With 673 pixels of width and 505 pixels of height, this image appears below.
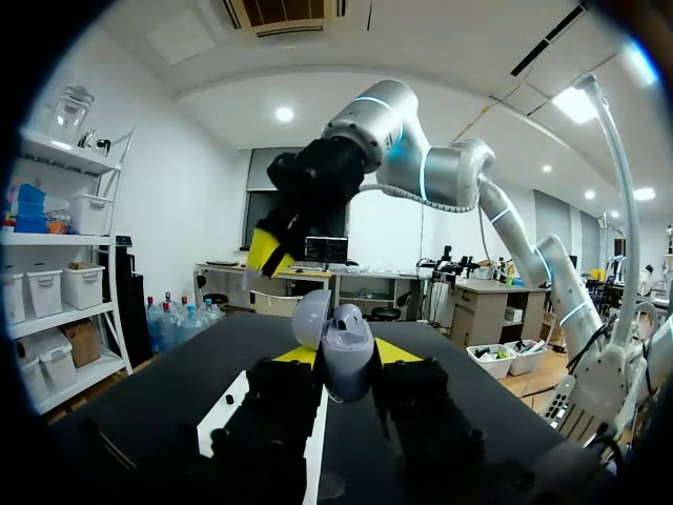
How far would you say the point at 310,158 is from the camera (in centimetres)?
23.1

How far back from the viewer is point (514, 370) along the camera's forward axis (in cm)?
114.8

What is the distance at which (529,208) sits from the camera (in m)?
2.998

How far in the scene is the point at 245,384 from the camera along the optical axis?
29.4cm

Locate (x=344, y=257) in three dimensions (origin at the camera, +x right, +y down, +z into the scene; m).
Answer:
(-0.029, 0.002, 2.770)

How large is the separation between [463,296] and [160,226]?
2.981 meters

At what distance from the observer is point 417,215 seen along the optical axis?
3008mm

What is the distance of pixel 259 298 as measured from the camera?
1.499 metres

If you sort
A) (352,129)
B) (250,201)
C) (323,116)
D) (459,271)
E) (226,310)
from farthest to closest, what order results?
(250,201), (226,310), (323,116), (459,271), (352,129)

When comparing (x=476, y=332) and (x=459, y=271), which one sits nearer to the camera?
(x=476, y=332)

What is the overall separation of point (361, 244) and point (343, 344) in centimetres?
290.3

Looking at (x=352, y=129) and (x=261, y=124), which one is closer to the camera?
(x=352, y=129)

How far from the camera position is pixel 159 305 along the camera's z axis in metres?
1.411

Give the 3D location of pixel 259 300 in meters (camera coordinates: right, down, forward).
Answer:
(-0.637, 0.315, 1.506)

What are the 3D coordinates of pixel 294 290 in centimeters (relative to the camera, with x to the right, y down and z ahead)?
(-62.2, 40.7, 259.4)

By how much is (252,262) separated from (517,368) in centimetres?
187.4

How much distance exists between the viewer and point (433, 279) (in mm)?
2330

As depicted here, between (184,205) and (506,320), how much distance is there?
357.5 cm

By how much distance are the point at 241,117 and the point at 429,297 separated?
3.120 meters

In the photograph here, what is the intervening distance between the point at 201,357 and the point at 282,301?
3.707 ft

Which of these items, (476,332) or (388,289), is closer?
(476,332)

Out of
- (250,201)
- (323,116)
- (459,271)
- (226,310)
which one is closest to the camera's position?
(459,271)

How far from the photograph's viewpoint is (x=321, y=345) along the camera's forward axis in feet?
0.343
